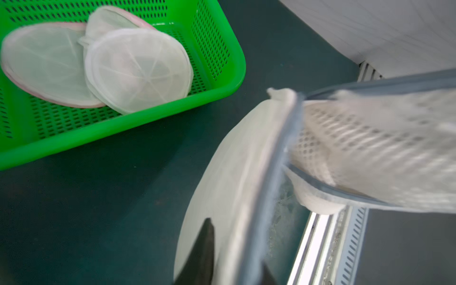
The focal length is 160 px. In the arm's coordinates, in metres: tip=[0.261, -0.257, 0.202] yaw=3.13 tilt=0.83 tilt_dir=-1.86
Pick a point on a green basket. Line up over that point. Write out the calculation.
Green basket: pixel (43, 128)
Where the gripper would land: (225, 228)
Gap right in the picture ≈ -0.227 m
Gap up in the picture ≈ 0.106 m
Picture right, in the arm's axes = (cos(yaw), sin(yaw)) = (cos(3.13), sin(3.13)) = (-1.000, 0.012)
Picture up, in the arm's axes = (-sin(yaw), cos(yaw)) = (-0.012, -1.000)
Move = gap right × picture right + gap up × picture up = -0.227 × (-1.000, 0.012) + 0.106 × (-0.012, -1.000) = (0.226, -0.109) m
New position = tip + move = (0.261, -0.257) + (0.226, -0.109) = (0.487, -0.366) m
Distance to move = √(0.226² + (-0.109)²) = 0.251 m
Lined up already (within 0.02 m)? 0.251 ≥ 0.02, so no
